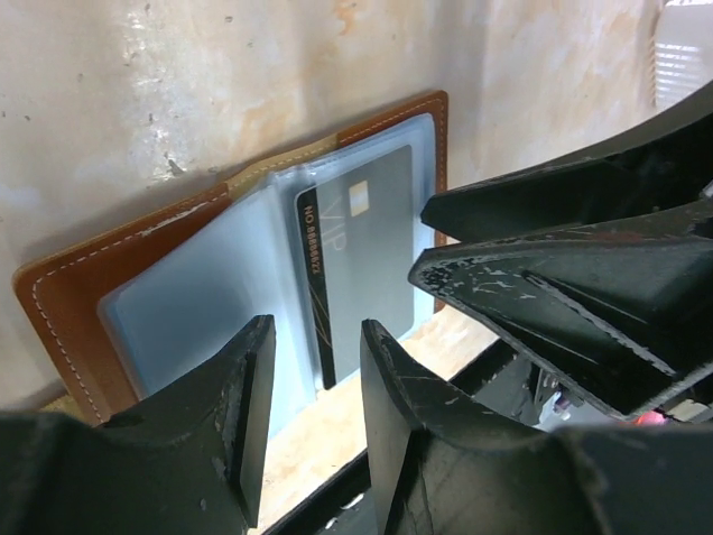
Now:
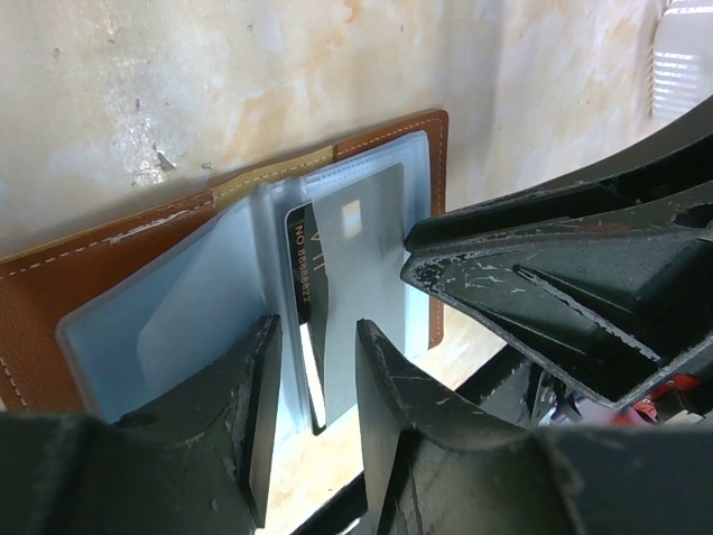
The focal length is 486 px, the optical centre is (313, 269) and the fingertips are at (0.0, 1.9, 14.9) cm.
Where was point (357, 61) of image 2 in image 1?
[350, 69]
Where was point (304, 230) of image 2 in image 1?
[313, 210]
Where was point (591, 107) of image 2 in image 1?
[589, 100]
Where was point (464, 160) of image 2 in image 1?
[460, 157]
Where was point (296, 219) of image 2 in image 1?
[306, 200]
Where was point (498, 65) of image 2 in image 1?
[491, 66]
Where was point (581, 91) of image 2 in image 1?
[578, 85]
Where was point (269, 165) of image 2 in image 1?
[275, 156]
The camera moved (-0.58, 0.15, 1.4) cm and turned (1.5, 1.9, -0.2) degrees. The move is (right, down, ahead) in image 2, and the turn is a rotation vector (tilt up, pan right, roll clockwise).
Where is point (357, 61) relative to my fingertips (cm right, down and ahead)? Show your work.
In image 1: (350, 69)
Lens distortion: small
With the camera's turn undone = (350, 69) rotated by (-1.5, -1.9, 0.2) degrees = (334, 84)
Shift in x = 334 - 357 = -23 px
Pixels from centre = 334 - 313 = 21 px
Depth = (focal length * move right - pixels from centre * move ahead) / shift = (486 * (-0.58) - 21 * 1.4) / (-23) = (-281.88 - 29.4) / (-23) = -311.28 / (-23) = 13.5 cm
Right of the camera = (x - centre x) * depth / focal length = (357 - 313) * 13.5 / 486 = 1.2 cm
Down from the camera = (y - centre y) * depth / focal length = (61 - 269) * 13.5 / 486 = -5.8 cm
Offset = (right, down, depth) - fingertips = (1.2, -5.8, 13.5) - (0.0, 1.9, 14.9) = (1.2, -7.7, -1.4) cm
Is that point where the fingertips would close? no
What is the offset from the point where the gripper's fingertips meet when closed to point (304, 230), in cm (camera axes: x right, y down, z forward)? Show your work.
In image 1: (313, 210)
Lens distortion: small
With the camera's turn undone = (313, 210) rotated by (-1.5, -1.9, 0.2) degrees = (297, 223)
Shift in x = 297 - 304 = -7 px, too small to triangulate
Depth ~ 14.1 cm
Right of the camera = (x - centre x) * depth / focal length = (304 - 313) * 14.1 / 486 = -0.3 cm
Down from the camera = (y - centre y) * depth / focal length = (230 - 269) * 14.1 / 486 = -1.1 cm
Offset = (right, down, depth) - fingertips = (-0.3, -1.1, 14.1) - (0.0, 1.9, 14.9) = (-0.3, -3.0, -0.8) cm
Is that point where the fingertips would close? no
